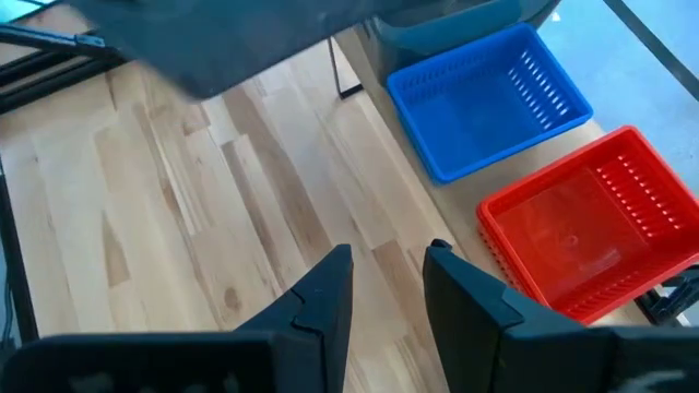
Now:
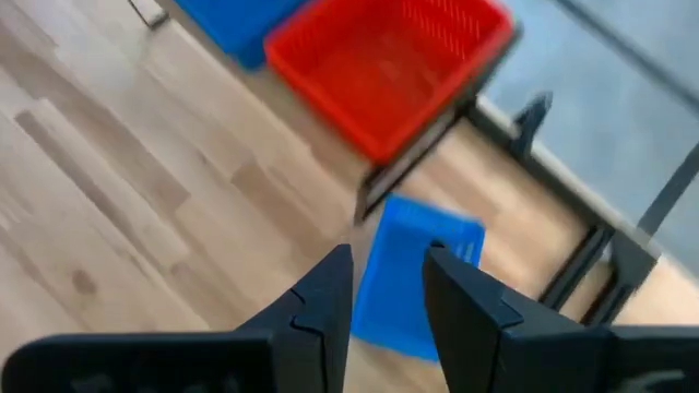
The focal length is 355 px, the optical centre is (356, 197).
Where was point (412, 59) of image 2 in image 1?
[594, 222]
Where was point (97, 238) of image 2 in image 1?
[252, 264]
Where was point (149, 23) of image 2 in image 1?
[341, 92]
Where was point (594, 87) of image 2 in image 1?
out of view
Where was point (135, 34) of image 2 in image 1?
[328, 99]
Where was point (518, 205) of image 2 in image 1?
hidden
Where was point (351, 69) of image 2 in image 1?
[533, 216]
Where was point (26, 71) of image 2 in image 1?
[239, 109]
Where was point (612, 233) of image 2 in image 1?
out of view
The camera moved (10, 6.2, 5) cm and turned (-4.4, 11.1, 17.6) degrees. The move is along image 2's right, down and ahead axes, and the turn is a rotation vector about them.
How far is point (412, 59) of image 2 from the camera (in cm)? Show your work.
In image 1: (594, 222)
Lens distortion: small
Corrected for the turn = (594, 222) rotated by (4.4, -11.1, -17.6) degrees = (499, 138)
Shift in x = 499 - 412 = 87 px
Pixels from centre = 499 - 356 = 143 px
Depth = (focal length * move right - pixels from centre * move ahead) / shift = (355 * 10 - 143 * 5) / 87 = (3550 - 715) / 87 = 2835 / 87 = 32.6 cm
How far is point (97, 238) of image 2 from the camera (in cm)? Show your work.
In image 1: (252, 264)
Lens distortion: small
Corrected for the turn = (252, 264) rotated by (4.4, -11.1, -17.6) degrees = (199, 281)
Shift in x = 199 - 97 = 102 px
Pixels from centre = 199 - 356 = -157 px
Depth = (focal length * move right - pixels from centre * move ahead) / shift = (355 * 10 - (-157) * 5) / 102 = (3550 - (-785)) / 102 = 4335 / 102 = 42.5 cm
